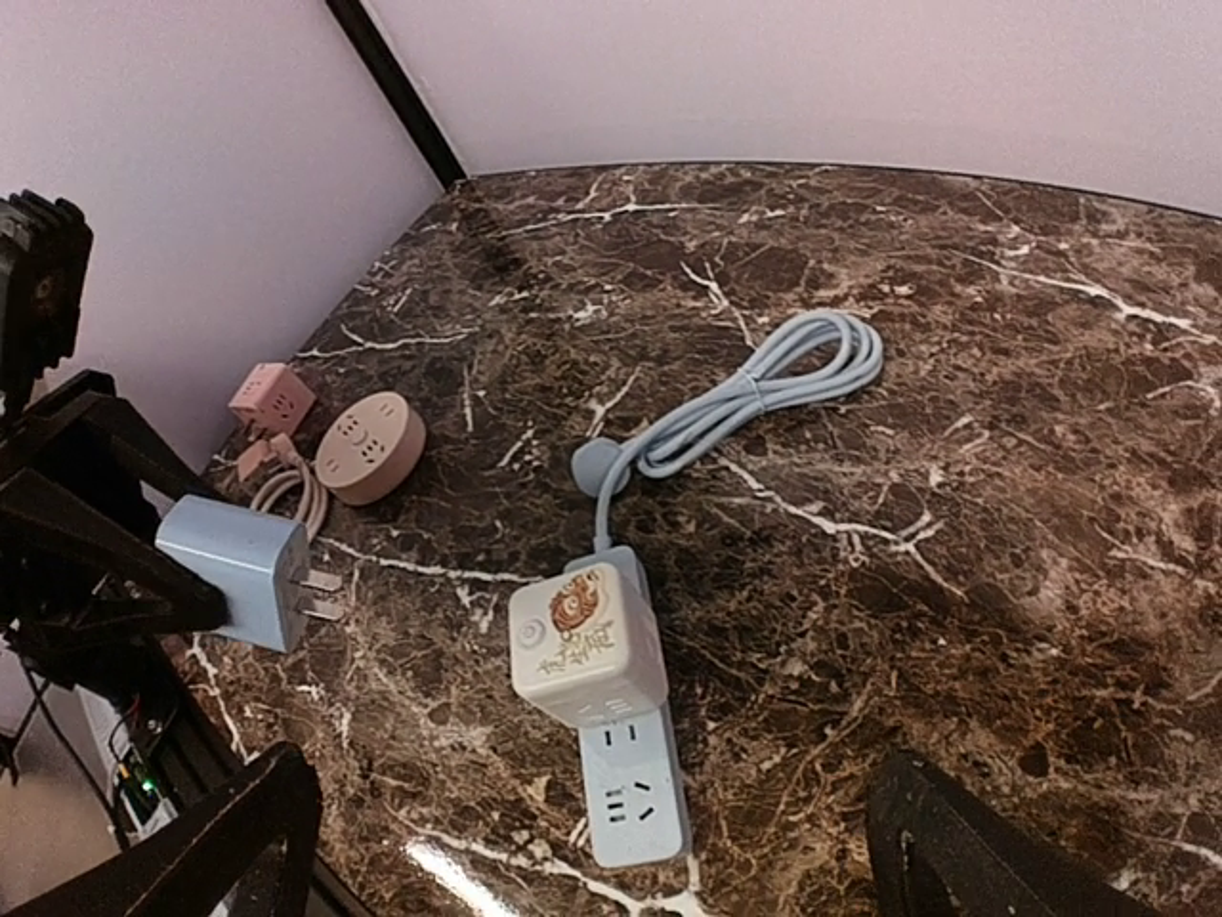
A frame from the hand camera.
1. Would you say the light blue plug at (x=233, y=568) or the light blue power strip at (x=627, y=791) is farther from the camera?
I think the light blue power strip.
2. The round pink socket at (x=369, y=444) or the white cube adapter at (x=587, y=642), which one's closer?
Should be the white cube adapter.
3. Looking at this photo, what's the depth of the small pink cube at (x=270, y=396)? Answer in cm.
Looks like 60.2 cm.
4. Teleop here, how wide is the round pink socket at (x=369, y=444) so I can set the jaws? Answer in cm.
9.8 cm, roughly.
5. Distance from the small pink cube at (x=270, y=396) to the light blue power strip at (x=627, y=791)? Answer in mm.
About 517 mm.
